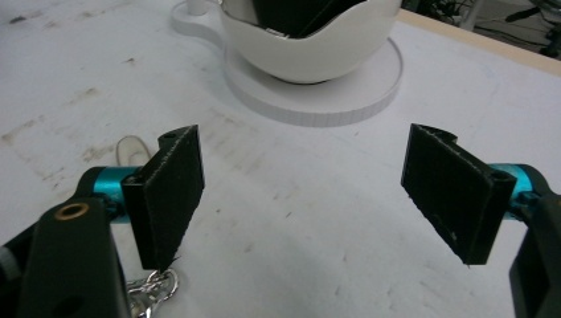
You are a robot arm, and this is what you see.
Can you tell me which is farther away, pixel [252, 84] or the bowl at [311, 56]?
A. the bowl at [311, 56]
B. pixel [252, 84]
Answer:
B
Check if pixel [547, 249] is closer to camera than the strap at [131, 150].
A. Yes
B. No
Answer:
A
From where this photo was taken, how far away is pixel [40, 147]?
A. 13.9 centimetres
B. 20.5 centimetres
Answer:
B
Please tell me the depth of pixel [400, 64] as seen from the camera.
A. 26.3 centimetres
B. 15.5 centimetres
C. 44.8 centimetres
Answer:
A
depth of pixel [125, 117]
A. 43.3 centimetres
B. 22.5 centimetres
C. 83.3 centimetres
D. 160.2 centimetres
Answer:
B
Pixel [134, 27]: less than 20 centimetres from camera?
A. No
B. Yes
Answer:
A
